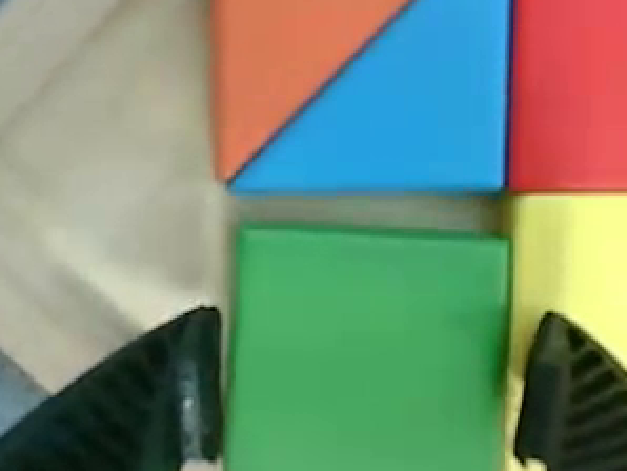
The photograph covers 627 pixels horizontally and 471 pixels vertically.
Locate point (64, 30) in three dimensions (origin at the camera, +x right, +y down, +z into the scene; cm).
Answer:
(-3.0, -2.5, 11.4)

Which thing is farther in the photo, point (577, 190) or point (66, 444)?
point (577, 190)

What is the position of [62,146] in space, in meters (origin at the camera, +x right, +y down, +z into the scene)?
(-0.033, -0.012, 0.123)

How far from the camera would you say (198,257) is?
0.129 meters

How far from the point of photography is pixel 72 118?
0.401ft

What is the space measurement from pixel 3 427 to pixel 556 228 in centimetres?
8.2

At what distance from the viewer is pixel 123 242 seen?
0.128 metres

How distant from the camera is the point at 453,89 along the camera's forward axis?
0.116 meters

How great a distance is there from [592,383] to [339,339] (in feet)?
0.098

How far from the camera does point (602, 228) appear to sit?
0.402 ft

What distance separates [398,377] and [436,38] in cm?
4.2

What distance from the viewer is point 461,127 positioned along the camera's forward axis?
0.385 feet

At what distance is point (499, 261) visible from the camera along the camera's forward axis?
0.121m

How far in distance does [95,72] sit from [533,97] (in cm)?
5.6

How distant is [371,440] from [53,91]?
0.197ft

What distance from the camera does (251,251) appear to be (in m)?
0.117

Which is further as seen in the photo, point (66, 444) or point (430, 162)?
point (430, 162)

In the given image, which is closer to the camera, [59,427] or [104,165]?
[59,427]

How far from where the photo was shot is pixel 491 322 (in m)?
0.120

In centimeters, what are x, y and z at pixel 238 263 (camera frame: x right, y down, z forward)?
(-0.9, 0.3, 11.7)
